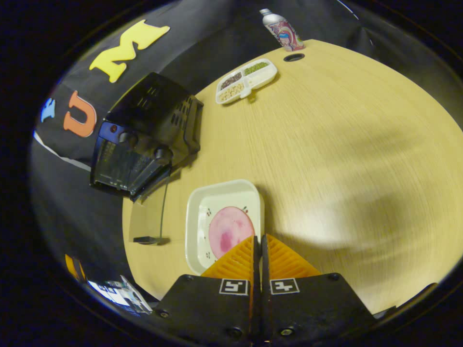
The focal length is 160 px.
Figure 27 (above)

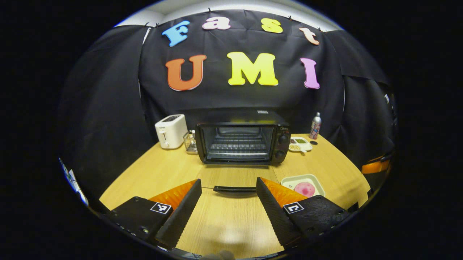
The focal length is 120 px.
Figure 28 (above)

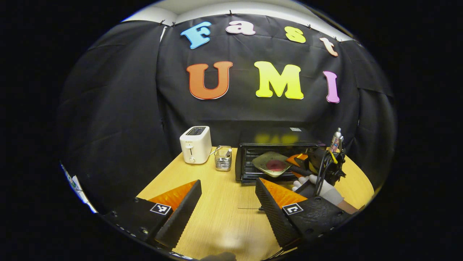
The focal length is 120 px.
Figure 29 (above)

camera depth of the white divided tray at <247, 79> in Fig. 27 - 28.3 cm
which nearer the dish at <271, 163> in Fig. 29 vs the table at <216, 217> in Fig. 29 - the table
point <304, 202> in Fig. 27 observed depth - 14.8 cm
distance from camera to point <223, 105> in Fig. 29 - 69.0 cm
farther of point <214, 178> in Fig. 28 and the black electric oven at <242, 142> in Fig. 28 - the black electric oven at <242, 142> in Fig. 28
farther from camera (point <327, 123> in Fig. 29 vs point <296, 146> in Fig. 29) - point <327, 123> in Fig. 29
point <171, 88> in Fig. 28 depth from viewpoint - 66.8 cm
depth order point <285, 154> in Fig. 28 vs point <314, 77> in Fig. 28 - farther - point <314, 77> in Fig. 28
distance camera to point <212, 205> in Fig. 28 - 26.0 cm
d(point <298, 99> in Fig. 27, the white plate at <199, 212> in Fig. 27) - 25.3 cm
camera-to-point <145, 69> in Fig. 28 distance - 55.5 cm
